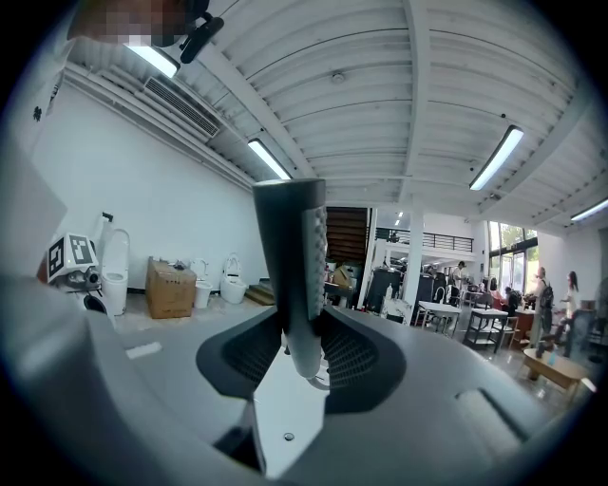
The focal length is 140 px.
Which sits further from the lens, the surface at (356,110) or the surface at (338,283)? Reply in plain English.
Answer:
The farther one is the surface at (338,283).
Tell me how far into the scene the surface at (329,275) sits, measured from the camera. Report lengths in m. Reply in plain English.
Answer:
2.96 m or so.
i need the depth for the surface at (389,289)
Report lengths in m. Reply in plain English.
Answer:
Roughly 2.34 m.
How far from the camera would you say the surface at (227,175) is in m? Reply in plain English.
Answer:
The camera is 2.64 m from the surface at (227,175).
